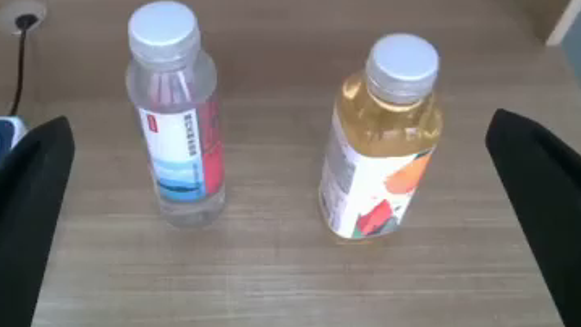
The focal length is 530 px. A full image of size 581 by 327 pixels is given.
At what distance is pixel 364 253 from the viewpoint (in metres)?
0.439

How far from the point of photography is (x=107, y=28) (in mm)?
562

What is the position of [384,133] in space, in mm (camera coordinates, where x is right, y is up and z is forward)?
(53, 17, 309)

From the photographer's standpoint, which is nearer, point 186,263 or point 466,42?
point 186,263

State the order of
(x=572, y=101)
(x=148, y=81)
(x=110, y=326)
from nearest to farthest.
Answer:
1. (x=148, y=81)
2. (x=110, y=326)
3. (x=572, y=101)

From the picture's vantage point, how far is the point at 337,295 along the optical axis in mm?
416

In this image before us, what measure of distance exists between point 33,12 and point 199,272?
0.376 metres

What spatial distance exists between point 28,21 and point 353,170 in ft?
1.422

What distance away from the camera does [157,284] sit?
1.326ft

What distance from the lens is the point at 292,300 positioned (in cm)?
41.0

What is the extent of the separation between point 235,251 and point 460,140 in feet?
0.790

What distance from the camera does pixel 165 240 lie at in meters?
0.427

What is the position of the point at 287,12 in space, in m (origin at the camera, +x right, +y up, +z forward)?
(-0.006, 0.173, 0.599)

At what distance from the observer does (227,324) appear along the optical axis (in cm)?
39.3

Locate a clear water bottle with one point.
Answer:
(172, 112)

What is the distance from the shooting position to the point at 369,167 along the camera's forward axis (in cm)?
32.8

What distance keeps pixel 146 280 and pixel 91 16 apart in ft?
1.075

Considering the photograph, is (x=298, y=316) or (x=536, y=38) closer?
(x=298, y=316)
